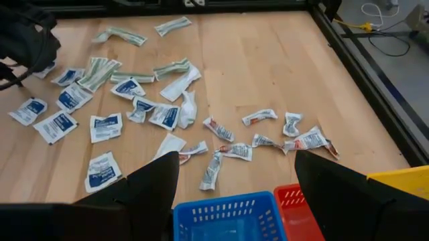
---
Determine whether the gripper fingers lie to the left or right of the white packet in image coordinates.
Right
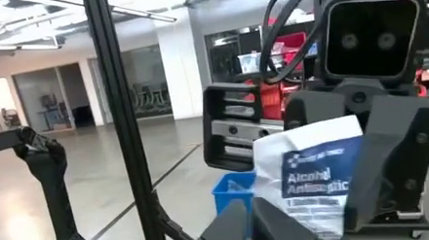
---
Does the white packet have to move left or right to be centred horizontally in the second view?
Left
